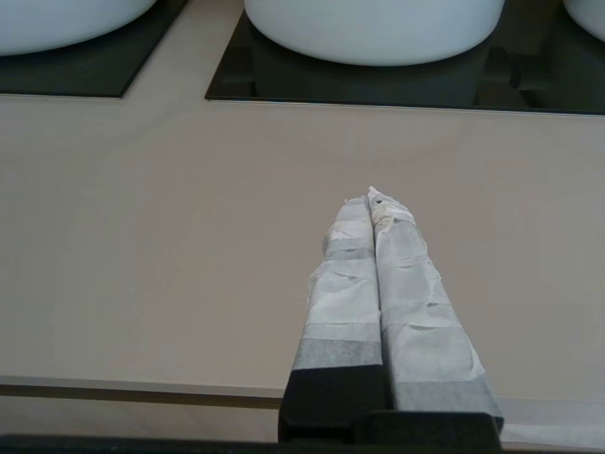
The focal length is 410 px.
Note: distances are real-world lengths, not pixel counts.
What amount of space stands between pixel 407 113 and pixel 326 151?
8.6 centimetres

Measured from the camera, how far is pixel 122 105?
40.0 centimetres

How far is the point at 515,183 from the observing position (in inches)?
11.88

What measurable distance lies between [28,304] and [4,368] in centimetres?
4.2

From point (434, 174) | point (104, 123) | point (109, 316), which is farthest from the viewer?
point (104, 123)

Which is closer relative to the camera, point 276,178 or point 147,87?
point 276,178

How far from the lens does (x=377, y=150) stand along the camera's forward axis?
1.102 ft

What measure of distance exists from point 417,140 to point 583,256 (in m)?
0.155

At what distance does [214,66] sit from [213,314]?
28.1 centimetres

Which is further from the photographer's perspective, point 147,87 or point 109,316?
point 147,87

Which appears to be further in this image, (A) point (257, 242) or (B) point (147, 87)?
(B) point (147, 87)

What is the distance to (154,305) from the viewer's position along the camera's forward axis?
26.7 centimetres

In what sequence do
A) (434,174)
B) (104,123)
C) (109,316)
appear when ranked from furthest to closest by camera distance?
(104,123) → (434,174) → (109,316)

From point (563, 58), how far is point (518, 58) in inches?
1.85

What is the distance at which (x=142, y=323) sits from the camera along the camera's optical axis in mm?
260

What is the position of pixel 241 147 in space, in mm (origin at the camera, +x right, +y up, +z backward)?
(-51, 68, -351)

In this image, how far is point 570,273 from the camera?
252 millimetres

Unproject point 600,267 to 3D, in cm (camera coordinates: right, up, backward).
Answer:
(20.0, -2.7, -25.3)

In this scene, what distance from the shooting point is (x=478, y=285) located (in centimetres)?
25.3

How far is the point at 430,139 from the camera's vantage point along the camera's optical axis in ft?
1.110

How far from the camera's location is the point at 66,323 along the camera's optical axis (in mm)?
265

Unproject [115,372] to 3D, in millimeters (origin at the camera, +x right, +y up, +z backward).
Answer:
(-107, -84, -243)

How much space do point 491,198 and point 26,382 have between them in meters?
0.325
